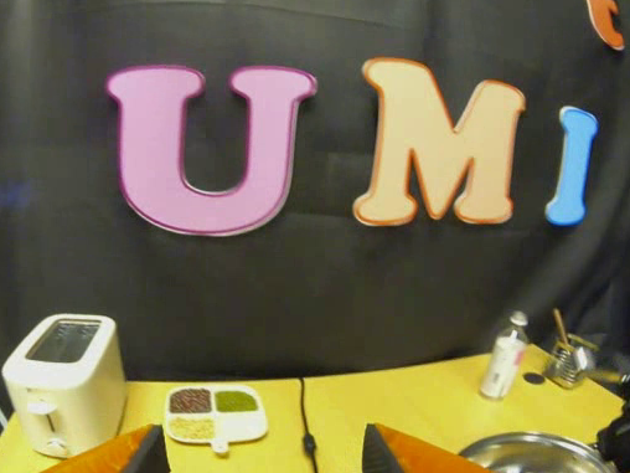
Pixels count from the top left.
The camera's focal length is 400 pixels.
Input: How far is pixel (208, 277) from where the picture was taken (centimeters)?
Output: Around 60.7 centimeters
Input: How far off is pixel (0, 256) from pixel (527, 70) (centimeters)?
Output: Around 103.4 centimeters
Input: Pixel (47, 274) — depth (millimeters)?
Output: Around 547 millimeters
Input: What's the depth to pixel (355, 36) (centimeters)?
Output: Around 54.9 centimeters
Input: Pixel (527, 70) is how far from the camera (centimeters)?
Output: Around 62.7 centimeters
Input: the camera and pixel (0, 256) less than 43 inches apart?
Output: Yes
